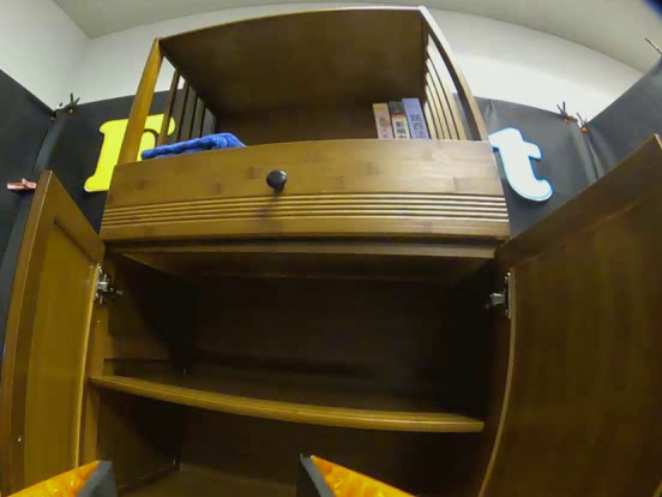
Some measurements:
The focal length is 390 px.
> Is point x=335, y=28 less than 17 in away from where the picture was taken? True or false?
false
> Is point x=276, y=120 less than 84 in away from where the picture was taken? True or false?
true
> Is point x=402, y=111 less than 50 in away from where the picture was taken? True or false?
true
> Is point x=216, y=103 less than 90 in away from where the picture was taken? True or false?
true
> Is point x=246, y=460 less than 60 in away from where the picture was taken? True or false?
true
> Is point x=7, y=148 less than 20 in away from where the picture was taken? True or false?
false
